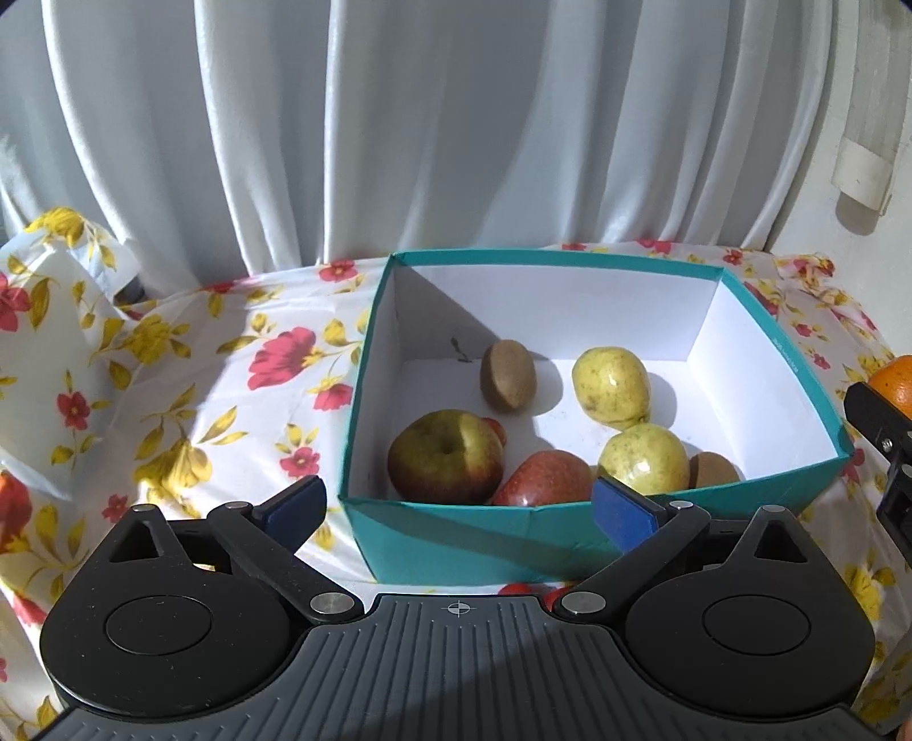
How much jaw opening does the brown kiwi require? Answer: 1.7 inches
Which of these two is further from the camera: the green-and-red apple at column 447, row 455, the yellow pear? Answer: the yellow pear
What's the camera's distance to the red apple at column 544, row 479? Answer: 8.4 inches
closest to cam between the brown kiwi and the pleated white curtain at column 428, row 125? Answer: the brown kiwi
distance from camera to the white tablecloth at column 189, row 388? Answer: 13.9 inches
